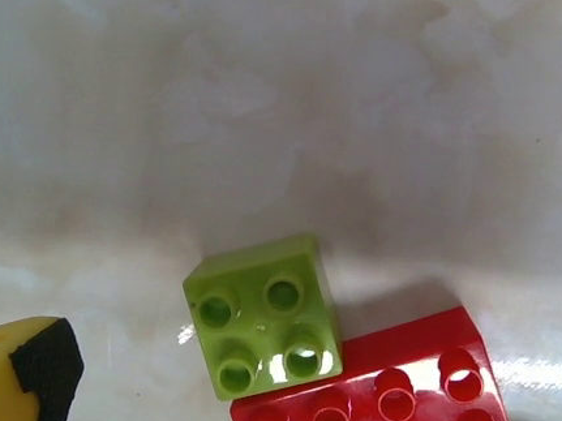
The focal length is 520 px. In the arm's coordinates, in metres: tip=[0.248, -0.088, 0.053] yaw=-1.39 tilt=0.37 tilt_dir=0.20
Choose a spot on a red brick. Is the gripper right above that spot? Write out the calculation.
Red brick: pixel (373, 403)
Where the gripper would land: (322, 295)
Error right in the image ≈ 0.013 m
Error up in the image ≈ -0.028 m
Image right, in the arm's axes = (cos(yaw), sin(yaw)) = (cos(-1.39), sin(-1.39)) = (0.180, -0.984)
Image up, in the arm's axes = (-sin(yaw), cos(yaw)) = (0.984, 0.180)
Move = error right · image right + error up · image up = 0.013 · (0.180, -0.984) + (-0.028) · (0.984, 0.180) = (-0.025, -0.018) m
New position = tip + move = (0.248, -0.088) + (-0.025, -0.018) = (0.223, -0.106) m
Length of the move = √((-0.025)² + (-0.018)²) = 0.031 m
Lined up (within 0.02 m)? 0.031 ≥ 0.02, so no
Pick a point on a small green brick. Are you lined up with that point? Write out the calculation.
Small green brick: pixel (264, 314)
Where the gripper would land: (322, 295)
Error right in the image ≈ -0.013 m
Error up in the image ≈ -0.005 m
Image right, in the arm's axes = (cos(yaw), sin(yaw)) = (cos(-1.39), sin(-1.39)) = (0.180, -0.984)
Image up, in the arm's axes = (-sin(yaw), cos(yaw)) = (0.984, 0.180)
Move = error right · image right + error up · image up = -0.013 · (0.180, -0.984) + (-0.005) · (0.984, 0.180) = (-0.007, 0.012) m
New position = tip + move = (0.248, -0.088) + (-0.007, 0.012) = (0.241, -0.076) m
Length of the move = √((-0.007)² + 0.012²) = 0.014 m
Lined up (within 0.02 m)? 0.014 < 0.02, so yes
